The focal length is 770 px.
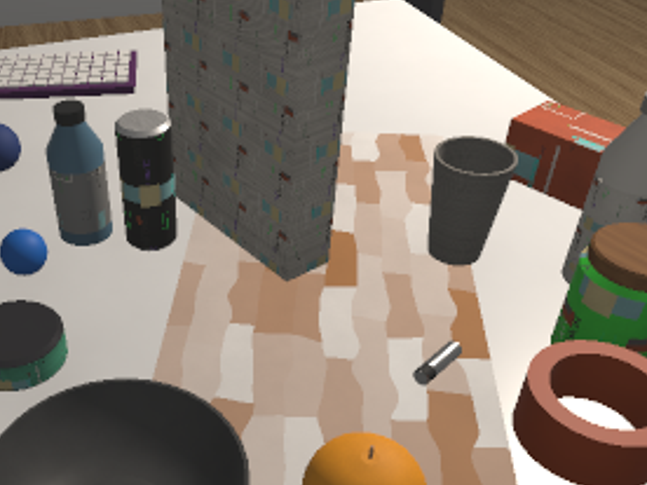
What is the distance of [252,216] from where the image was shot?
29.23 inches

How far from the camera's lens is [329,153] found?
69.0cm

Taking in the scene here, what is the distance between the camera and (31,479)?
498 mm

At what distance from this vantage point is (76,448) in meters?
0.528

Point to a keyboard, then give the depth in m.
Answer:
[31,76], 1.062 m

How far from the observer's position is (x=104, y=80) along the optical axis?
1058 mm

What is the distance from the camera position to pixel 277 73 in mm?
639

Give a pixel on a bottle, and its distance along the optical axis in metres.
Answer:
(78, 176), 0.720 metres

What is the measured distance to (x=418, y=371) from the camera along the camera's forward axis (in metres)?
0.634
